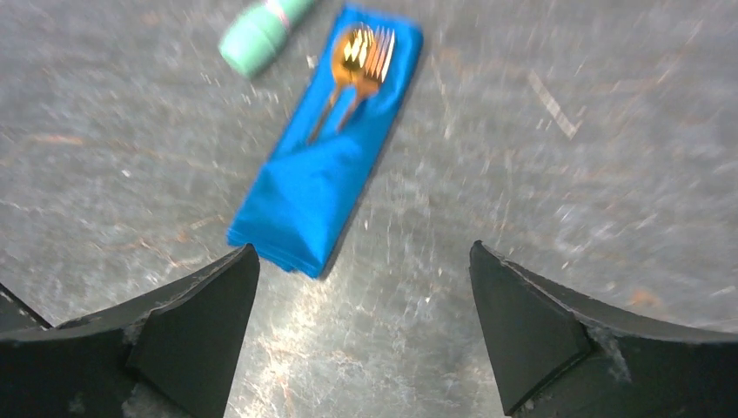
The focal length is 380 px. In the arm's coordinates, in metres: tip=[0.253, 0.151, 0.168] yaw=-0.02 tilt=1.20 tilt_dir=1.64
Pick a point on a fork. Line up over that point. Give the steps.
Fork: at (367, 83)
Spot straight below the gripper: (406, 289)
Error right in the image: about -0.028 m
Error up in the image: about 0.180 m
Image right, in the arm's axes = (cos(yaw), sin(yaw)) = (cos(-0.02), sin(-0.02)) = (1.000, -0.020)
Image up, in the arm's axes = (-sin(yaw), cos(yaw)) = (0.020, 1.000)
Move = error right * image right + error up * image up = -0.028 * (1.000, -0.020) + 0.180 * (0.020, 1.000) = (-0.024, 0.181) m
Goal = tip + move = (0.253, 0.151) + (-0.024, 0.181) = (0.229, 0.332) m
Distance to move = sqrt((-0.024)^2 + 0.181^2) = 0.183 m
Lined up before the move (within 0.02 m)? 0.183 >= 0.02, so no
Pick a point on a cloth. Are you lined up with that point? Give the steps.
Cloth: at (291, 218)
Spot straight below the gripper: (406, 289)
Error right in the image: about -0.093 m
Error up in the image: about 0.059 m
Image right, in the arm's axes = (cos(yaw), sin(yaw)) = (cos(-0.02), sin(-0.02)) = (1.000, -0.020)
Image up, in the arm's axes = (-sin(yaw), cos(yaw)) = (0.020, 1.000)
Move = error right * image right + error up * image up = -0.093 * (1.000, -0.020) + 0.059 * (0.020, 1.000) = (-0.092, 0.061) m
Goal = tip + move = (0.253, 0.151) + (-0.092, 0.061) = (0.161, 0.212) m
Distance to move = sqrt((-0.092)^2 + 0.061^2) = 0.110 m
Lined up (within 0.02 m)? 0.110 >= 0.02, so no
